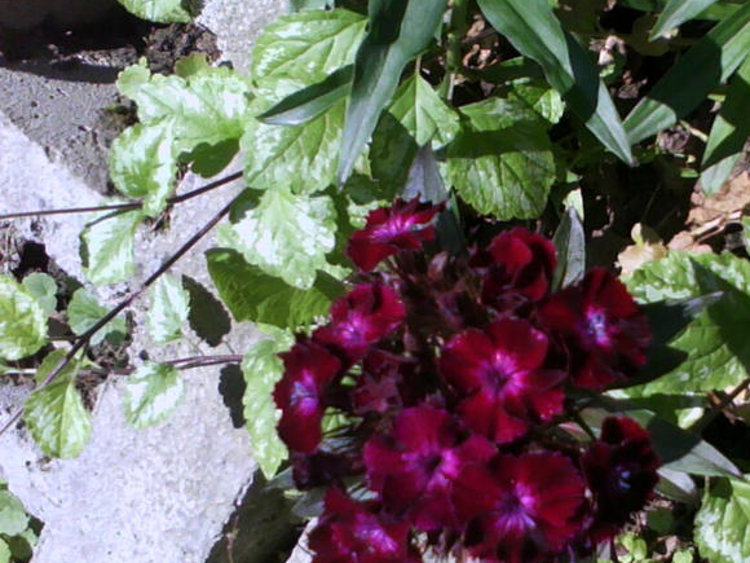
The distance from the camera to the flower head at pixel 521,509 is 0.291 metres.
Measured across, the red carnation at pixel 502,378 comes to 0.022 metres.
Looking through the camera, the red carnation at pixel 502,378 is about 0.289 metres away.
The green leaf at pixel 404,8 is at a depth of 0.314 metres.
